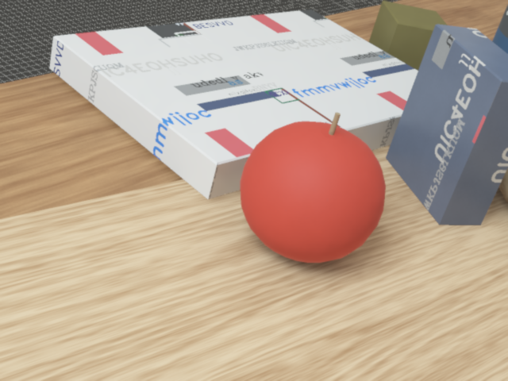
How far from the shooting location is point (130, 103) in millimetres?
437

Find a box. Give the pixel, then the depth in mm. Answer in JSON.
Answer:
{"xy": [455, 127], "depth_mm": 431}

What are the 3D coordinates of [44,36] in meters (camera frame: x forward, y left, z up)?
(1.990, 0.503, 0.369)

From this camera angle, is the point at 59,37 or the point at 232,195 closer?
the point at 232,195

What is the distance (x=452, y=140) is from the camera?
433 mm

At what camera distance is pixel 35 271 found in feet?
1.096

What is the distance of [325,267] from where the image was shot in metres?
0.385

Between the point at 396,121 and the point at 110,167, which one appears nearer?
the point at 110,167

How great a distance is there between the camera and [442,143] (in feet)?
1.446

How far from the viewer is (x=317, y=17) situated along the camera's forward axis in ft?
2.015

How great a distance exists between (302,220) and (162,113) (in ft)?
0.378

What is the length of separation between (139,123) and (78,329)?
0.494ft

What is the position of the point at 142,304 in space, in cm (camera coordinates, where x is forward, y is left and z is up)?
(33.3, 4.5, -4.6)

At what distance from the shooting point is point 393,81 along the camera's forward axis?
54.2cm

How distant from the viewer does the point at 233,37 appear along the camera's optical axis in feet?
1.769

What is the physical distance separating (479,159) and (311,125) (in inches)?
4.17

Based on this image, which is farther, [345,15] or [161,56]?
[345,15]

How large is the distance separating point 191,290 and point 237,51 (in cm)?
21.6
